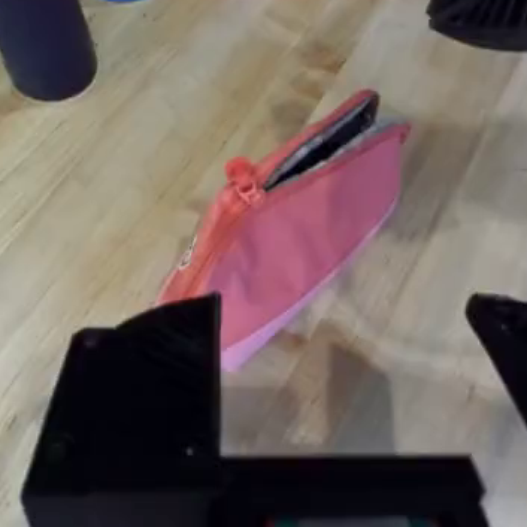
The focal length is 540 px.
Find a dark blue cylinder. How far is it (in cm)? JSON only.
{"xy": [42, 35], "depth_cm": 40.0}
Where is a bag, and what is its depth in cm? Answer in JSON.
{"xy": [305, 203], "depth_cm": 35.6}
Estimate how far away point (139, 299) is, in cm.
40.2
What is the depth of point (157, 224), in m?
0.424
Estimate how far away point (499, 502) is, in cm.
37.3
